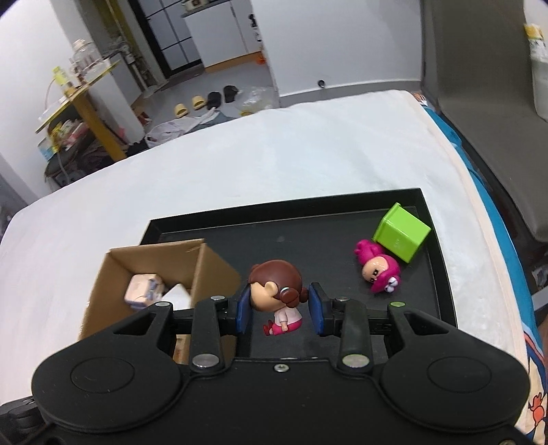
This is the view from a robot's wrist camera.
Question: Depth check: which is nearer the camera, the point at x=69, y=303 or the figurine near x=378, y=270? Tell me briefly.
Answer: The closer one is the figurine near x=378, y=270.

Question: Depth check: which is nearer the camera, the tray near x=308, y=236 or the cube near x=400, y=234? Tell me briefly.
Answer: The closer one is the cube.

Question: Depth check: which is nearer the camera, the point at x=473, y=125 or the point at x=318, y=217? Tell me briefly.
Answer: The closer one is the point at x=318, y=217.

